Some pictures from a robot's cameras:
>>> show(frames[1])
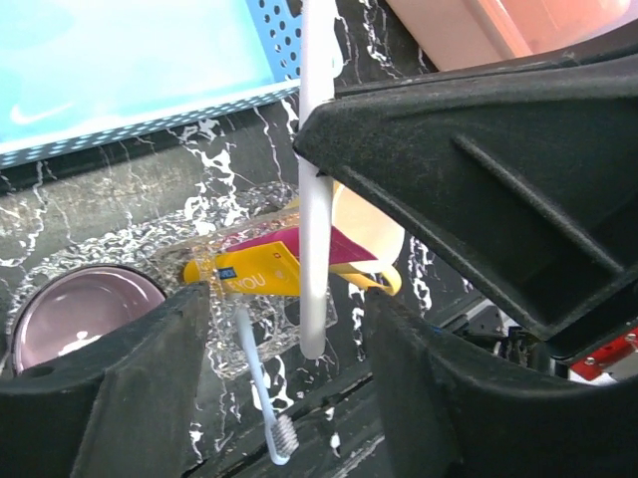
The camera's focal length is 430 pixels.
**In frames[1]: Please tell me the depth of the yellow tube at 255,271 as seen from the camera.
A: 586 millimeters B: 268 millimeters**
B

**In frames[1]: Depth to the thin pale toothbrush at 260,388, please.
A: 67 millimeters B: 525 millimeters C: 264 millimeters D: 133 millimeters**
C

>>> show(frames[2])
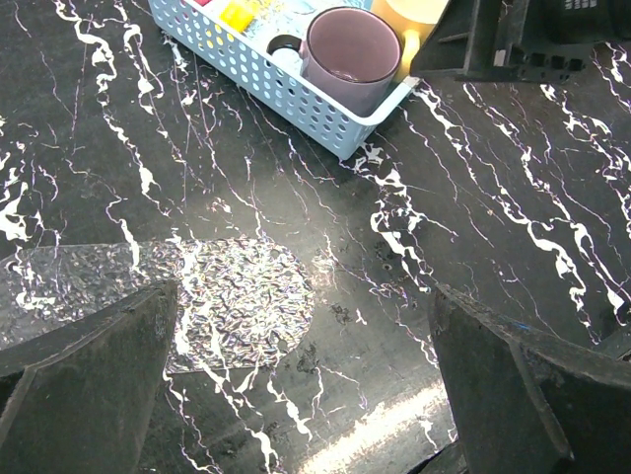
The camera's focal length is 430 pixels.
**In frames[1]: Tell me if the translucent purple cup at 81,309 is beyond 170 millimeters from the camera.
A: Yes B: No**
A

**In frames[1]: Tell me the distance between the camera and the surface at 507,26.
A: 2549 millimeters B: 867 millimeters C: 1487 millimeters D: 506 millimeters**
D

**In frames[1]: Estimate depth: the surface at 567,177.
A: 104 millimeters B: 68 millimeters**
A

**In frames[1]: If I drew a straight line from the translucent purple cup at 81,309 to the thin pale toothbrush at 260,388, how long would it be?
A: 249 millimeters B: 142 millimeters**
B

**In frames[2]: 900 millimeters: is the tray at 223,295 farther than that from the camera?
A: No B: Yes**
A

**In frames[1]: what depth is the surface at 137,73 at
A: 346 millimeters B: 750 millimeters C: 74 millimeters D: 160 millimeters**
A

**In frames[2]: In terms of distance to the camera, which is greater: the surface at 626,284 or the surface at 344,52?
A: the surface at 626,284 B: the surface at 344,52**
A

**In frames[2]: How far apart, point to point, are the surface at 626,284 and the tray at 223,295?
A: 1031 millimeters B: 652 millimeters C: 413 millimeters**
C

